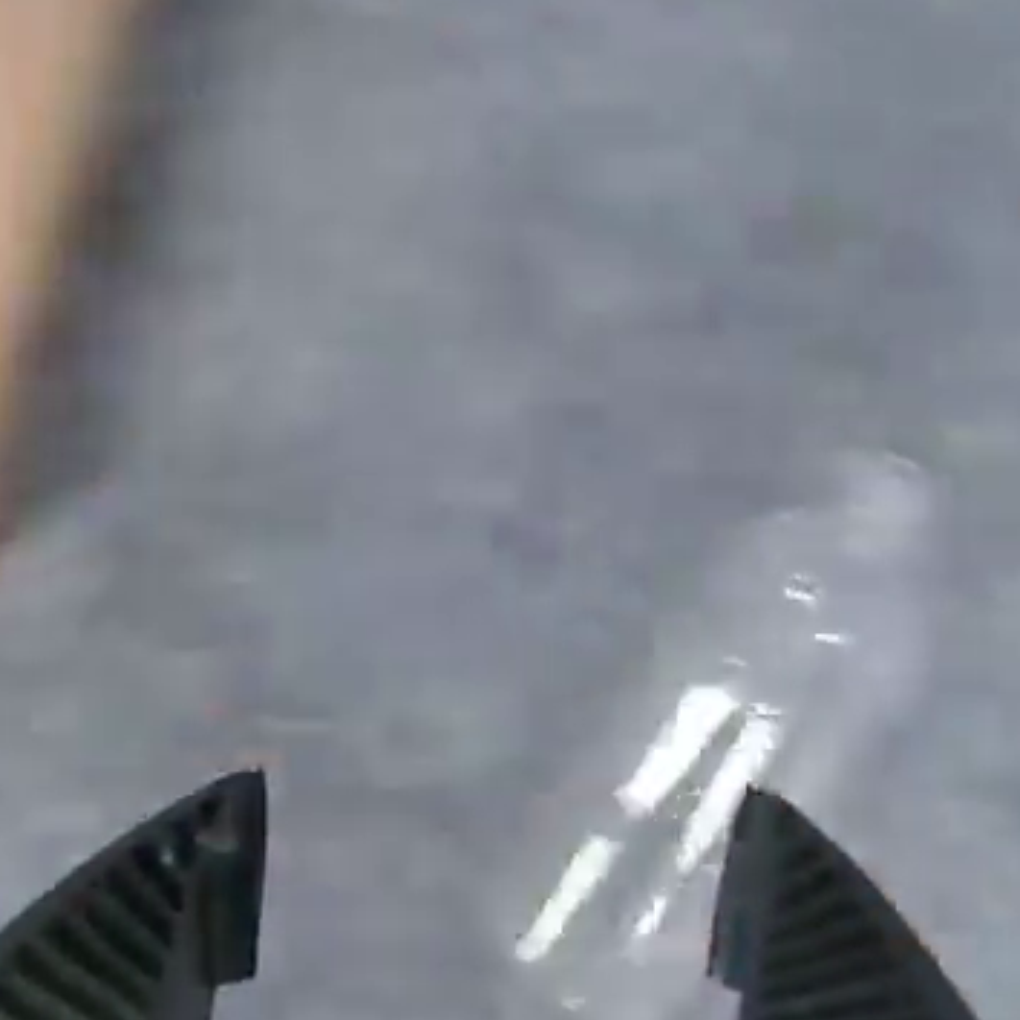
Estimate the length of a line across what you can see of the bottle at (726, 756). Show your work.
Actual span ≈ 12.5 cm
Opposite edges: (559, 999), (920, 474)
Span in pixels = √((920 - 559)² + (999 - 474)²) = 637 px
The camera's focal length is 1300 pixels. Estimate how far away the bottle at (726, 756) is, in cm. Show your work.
Depth = focal length · actual span / span in pixels = 1300 · 12.5 / 637 = 25.5 cm
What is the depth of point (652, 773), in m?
0.255
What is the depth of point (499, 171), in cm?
23.3
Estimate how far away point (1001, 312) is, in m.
0.249
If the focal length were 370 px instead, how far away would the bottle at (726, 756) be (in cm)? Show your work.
Depth = focal length · actual span / span in pixels = 370 · 12.5 / 637 = 7.3 cm
